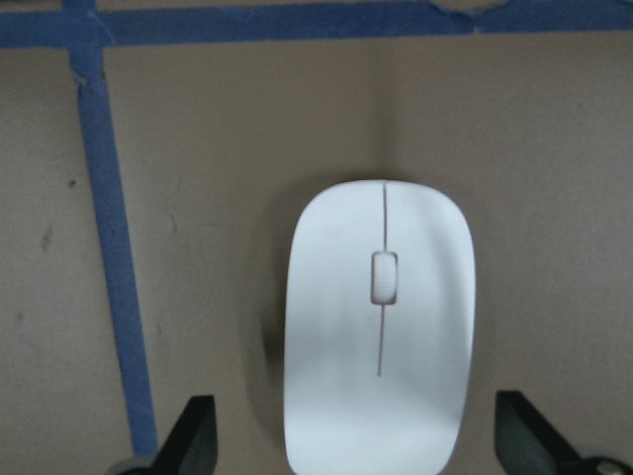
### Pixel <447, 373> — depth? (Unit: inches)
The depth is 5.5 inches.

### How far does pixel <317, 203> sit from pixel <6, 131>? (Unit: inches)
~3.9 inches

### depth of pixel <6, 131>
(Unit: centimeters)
It's about 14.2 centimeters away.

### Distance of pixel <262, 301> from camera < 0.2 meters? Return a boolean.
true

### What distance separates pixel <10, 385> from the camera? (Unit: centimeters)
About 16.6 centimeters from the camera.

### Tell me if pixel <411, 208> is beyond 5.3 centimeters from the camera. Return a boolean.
true

